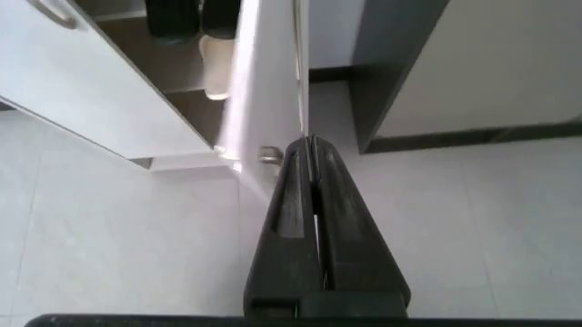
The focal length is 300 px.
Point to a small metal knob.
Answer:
(269,155)

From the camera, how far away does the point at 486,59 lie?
53.0cm

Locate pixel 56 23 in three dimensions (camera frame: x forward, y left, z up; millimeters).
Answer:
(377, 290, 175)

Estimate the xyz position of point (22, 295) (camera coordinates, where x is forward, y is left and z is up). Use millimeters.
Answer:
(1024, 905, -461)

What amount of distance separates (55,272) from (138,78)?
910 mm

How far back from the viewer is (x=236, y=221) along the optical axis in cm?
102.5

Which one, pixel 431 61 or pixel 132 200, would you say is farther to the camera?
pixel 132 200

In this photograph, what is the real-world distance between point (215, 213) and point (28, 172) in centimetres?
73.8

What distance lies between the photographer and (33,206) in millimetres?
1082

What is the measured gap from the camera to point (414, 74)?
558 millimetres

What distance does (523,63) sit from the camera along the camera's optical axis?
554 millimetres

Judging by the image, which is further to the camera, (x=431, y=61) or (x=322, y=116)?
(x=322, y=116)

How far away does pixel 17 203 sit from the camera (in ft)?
3.577

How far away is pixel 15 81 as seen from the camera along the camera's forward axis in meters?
0.500

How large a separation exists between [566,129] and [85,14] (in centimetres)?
126.6

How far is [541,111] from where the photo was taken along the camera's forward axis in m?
0.773

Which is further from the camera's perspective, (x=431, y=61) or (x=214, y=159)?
(x=214, y=159)

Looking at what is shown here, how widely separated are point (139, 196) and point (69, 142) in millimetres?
361
